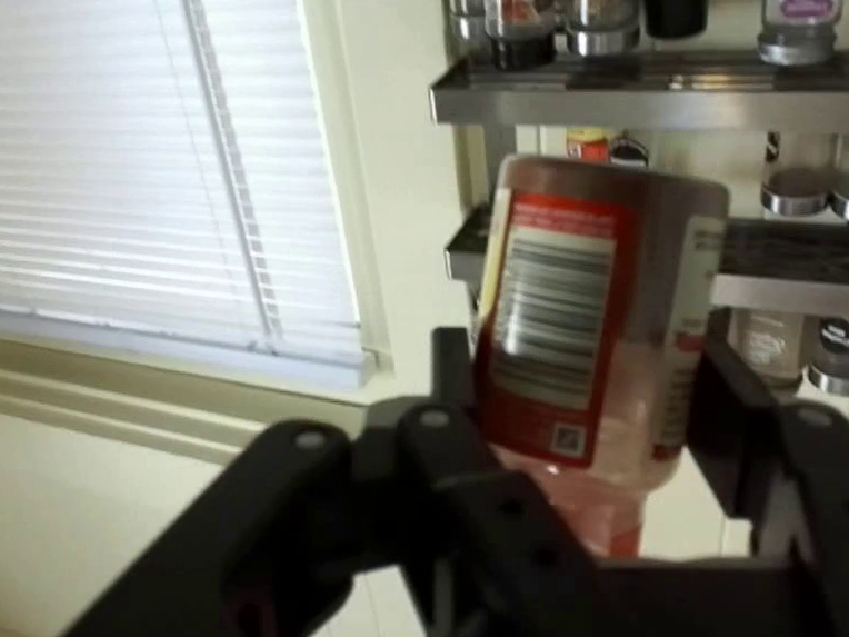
**How long is the barcode near (x=555, y=317) from one end to the other?**
3.0 centimetres

**The barcode near (x=555, y=317) — how wide is it in reality?**
1.9 centimetres

**Estimate the true distance between the red-capped spice bottle near (x=591, y=294) and the barcode near (x=555, y=317).**
0.8 centimetres

